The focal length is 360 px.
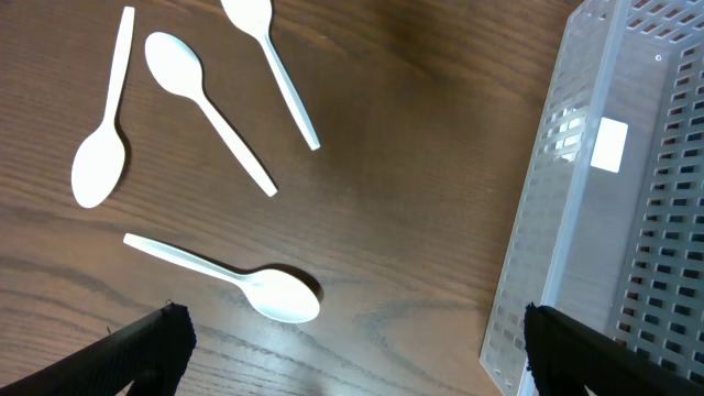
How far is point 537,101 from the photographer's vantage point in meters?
0.31

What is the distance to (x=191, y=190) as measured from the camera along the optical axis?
28.8cm

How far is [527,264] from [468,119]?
0.420 feet

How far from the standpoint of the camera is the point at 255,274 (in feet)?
0.94

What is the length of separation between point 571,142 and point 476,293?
0.457 feet

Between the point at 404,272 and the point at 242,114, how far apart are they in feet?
0.61

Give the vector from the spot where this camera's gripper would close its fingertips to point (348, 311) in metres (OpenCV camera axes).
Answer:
(-0.005, 0.059, 0.198)

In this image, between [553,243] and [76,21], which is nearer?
[553,243]

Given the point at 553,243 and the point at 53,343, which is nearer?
the point at 553,243

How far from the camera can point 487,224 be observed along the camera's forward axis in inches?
11.96

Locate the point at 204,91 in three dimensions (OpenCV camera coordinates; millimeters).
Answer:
(-124, -87, 291)

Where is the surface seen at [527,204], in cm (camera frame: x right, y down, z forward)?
(14.1, 0.4, 29.1)

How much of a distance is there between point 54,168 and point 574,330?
14.04 inches

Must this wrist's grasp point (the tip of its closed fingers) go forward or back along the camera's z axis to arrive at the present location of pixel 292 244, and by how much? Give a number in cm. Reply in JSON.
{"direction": "forward", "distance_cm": 19.7}

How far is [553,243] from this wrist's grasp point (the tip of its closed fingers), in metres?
0.19

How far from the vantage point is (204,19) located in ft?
0.96

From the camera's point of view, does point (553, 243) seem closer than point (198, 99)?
Yes

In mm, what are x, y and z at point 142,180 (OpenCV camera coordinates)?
(-171, -14, 286)

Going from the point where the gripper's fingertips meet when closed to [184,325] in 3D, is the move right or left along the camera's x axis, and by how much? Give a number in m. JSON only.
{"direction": "left", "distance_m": 0.044}

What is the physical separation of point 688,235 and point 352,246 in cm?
25.3

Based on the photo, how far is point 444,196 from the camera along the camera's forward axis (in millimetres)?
302

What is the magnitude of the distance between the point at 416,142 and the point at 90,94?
10.56 inches

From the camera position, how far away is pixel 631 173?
1.025 feet

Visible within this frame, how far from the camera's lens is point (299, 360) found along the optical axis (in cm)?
29.0

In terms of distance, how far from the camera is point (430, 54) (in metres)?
0.31
